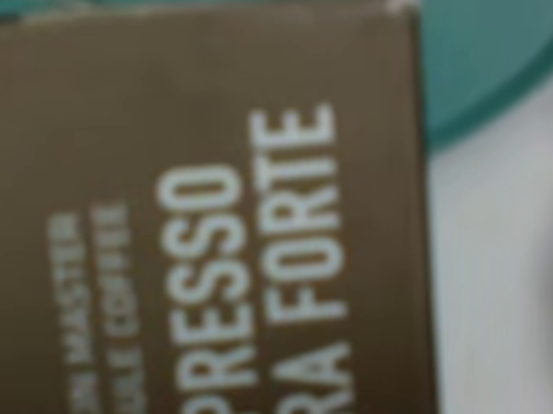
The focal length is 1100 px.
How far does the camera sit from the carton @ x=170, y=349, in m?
roughly 0.075m
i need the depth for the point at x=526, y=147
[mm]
roughly 321mm
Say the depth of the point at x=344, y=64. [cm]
roughly 7.3cm
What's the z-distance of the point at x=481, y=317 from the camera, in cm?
roughly 32.1cm
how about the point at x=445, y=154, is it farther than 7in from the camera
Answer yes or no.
yes
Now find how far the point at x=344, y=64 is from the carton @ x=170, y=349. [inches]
roughly 0.9in
